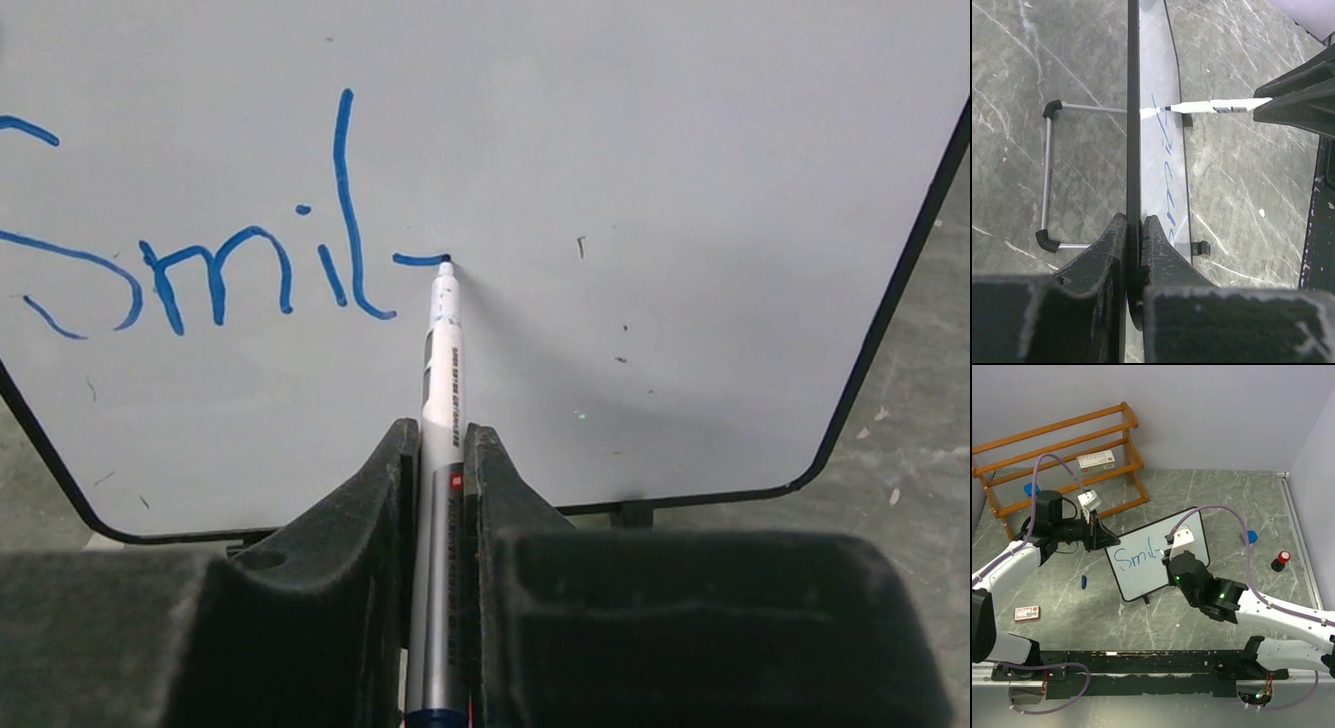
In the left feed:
Input: The marker at [444, 359] is less than 100 mm from camera, true?
Options: No | Yes
Output: No
Input: Depth estimate for the spot at pixel [211, 365], please.
Options: 213 mm | 119 mm
Output: 213 mm
Input: is the spot at pixel [460, 233] more distant from the lens than the spot at pixel [906, 388]
Options: No | Yes
Output: No
Input: depth of the spot at pixel [901, 261]
Options: 207 mm | 146 mm
Output: 207 mm
Input: How far is the spot at pixel [713, 159] from where the picture was taken?
Options: 687 mm | 180 mm | 352 mm | 92 mm
Output: 180 mm
Input: Tell me the distance between the camera and the spot at pixel [797, 346].
Options: 377 mm | 226 mm
Output: 226 mm
